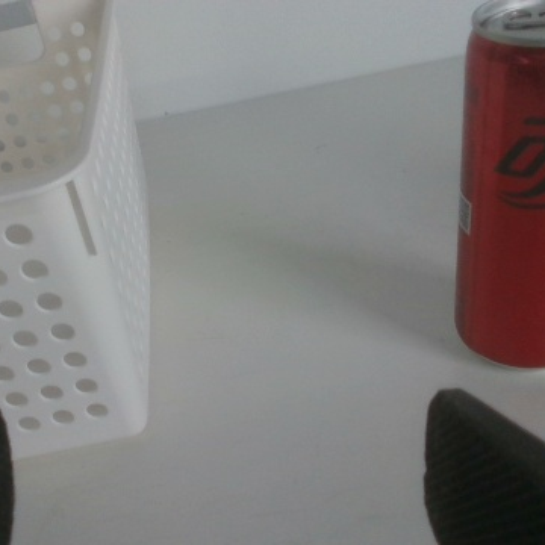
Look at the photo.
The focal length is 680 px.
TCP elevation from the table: 5.6 inches
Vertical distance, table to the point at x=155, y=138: 0.0 inches
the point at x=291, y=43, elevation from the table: 1.8 inches
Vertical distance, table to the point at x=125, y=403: 0.9 inches
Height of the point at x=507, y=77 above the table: 5.5 inches
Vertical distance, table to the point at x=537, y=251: 2.6 inches
